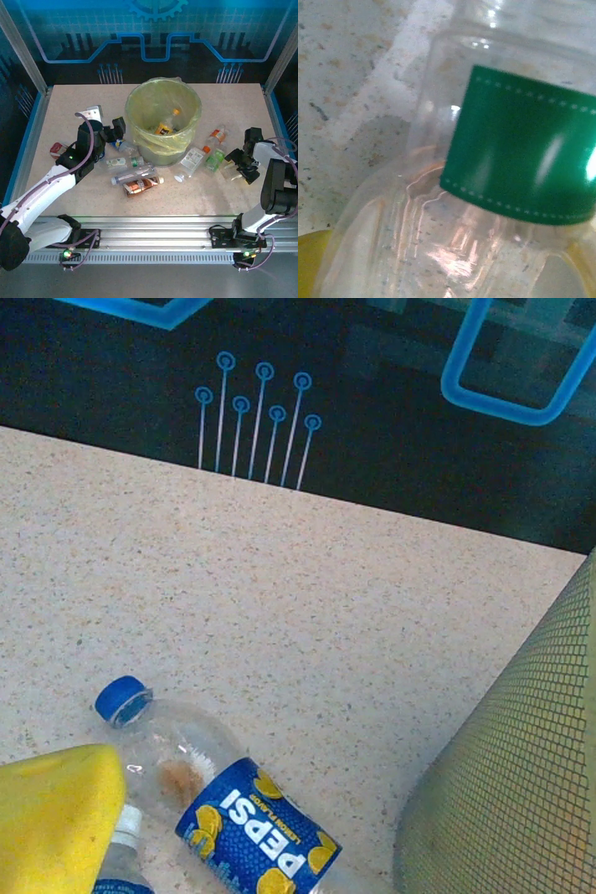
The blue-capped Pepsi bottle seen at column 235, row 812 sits 26 cm from the camera.
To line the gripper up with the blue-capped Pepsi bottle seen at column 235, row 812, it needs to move 7 cm left.
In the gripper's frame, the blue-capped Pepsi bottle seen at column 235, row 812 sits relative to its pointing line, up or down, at 15 cm down.
